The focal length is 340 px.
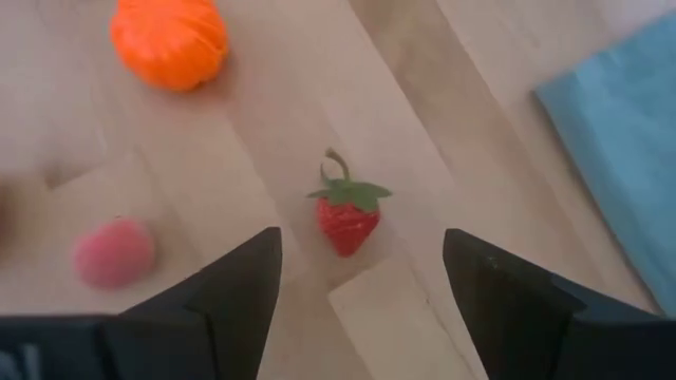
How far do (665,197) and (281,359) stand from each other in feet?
0.762

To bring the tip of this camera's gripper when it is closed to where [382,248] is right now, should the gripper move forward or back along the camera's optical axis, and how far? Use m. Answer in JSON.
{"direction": "forward", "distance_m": 0.078}

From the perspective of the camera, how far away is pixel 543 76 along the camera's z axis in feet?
0.685

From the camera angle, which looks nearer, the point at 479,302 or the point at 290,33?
the point at 479,302

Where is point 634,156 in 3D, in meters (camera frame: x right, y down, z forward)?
(0.171, -0.018, 0.195)

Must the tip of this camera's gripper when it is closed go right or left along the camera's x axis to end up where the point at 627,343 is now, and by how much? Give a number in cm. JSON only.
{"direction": "right", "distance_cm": 3.2}

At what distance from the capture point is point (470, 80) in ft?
0.670

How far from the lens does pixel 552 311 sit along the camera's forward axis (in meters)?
0.063

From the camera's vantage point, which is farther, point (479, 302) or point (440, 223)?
point (440, 223)

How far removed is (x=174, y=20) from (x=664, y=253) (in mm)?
280

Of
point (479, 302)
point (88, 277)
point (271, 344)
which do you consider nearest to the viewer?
point (479, 302)

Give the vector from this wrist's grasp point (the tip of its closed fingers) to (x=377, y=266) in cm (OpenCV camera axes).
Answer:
(1.2, 2.4, 7.6)

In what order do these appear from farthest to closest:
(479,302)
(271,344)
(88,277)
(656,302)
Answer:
(656,302) > (271,344) > (88,277) > (479,302)

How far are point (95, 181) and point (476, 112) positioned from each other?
0.214 meters

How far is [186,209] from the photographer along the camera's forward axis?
0.591ft

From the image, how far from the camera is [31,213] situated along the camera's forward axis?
0.173 metres

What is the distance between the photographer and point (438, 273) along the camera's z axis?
18.8 cm

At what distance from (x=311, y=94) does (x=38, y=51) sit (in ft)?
0.484

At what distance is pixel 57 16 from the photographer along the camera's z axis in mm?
186

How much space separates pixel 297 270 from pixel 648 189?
0.664ft

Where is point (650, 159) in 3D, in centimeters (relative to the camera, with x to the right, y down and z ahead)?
(18.2, -1.6, 19.7)

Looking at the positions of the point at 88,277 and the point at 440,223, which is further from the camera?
the point at 440,223

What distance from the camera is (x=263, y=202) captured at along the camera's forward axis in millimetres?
184

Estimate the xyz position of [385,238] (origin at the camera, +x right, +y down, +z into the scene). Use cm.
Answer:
(2.6, 2.7, 18.8)

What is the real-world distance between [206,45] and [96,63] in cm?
7.3

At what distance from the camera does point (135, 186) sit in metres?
0.179

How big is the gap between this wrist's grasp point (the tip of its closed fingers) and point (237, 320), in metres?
0.053
